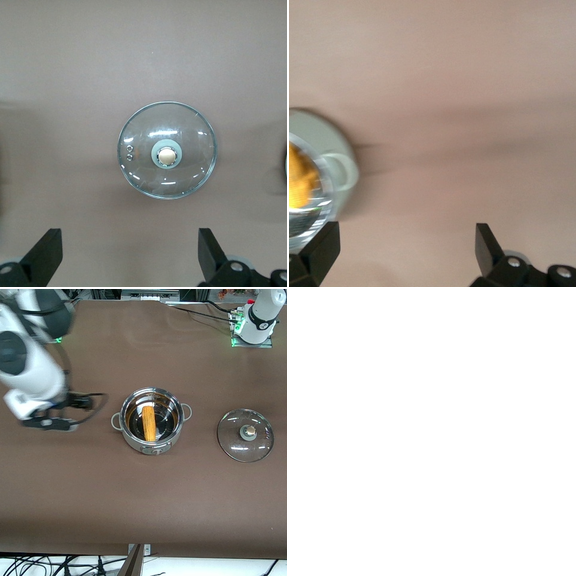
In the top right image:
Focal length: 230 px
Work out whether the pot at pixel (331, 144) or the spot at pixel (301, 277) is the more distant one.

pot at pixel (331, 144)

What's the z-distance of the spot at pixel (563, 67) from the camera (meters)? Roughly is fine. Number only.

0.47

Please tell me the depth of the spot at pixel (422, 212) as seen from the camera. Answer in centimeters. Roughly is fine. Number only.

55

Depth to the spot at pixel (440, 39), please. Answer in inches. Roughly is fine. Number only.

17

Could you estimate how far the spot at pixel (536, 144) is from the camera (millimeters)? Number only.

512

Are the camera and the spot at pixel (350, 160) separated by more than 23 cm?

yes

